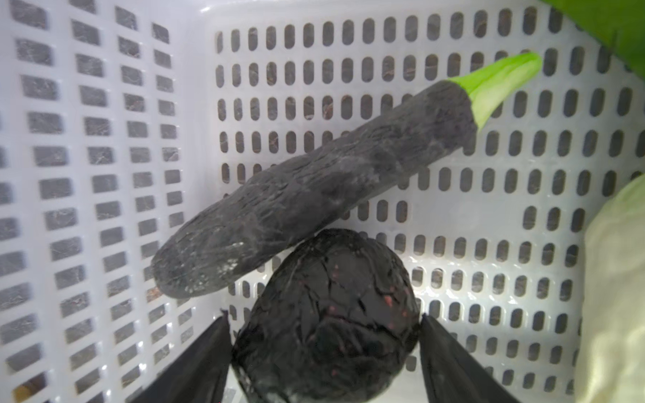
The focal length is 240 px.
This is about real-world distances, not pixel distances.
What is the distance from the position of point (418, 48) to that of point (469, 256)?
0.319 feet

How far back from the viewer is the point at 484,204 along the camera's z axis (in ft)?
0.38

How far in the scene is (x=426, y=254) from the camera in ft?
0.41

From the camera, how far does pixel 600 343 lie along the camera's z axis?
3.71 inches

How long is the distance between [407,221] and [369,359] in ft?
0.21

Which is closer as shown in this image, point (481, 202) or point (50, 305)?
point (50, 305)

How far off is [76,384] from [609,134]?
0.765 feet

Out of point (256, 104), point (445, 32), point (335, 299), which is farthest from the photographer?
point (256, 104)

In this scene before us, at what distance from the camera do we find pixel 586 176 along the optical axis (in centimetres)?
10.5

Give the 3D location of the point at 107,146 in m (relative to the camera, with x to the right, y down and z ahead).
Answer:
(-0.086, -0.021, 0.096)

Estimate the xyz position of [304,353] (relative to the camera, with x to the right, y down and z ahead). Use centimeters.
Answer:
(-0.6, 4.7, 8.2)

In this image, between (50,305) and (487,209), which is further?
(487,209)

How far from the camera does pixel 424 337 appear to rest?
89 millimetres

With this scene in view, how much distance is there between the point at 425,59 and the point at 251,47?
84 millimetres

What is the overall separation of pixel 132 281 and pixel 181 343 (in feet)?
0.16

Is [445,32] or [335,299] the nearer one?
[335,299]

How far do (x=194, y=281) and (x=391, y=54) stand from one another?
0.417 ft

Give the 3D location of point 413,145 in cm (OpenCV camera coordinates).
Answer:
(3.4, -2.0, 8.9)

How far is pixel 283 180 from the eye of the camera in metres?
0.10

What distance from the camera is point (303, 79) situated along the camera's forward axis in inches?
4.62

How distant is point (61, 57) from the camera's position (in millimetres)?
82

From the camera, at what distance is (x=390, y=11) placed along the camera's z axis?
4.14 inches

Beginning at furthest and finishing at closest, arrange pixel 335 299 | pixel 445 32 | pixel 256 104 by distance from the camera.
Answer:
pixel 256 104
pixel 445 32
pixel 335 299
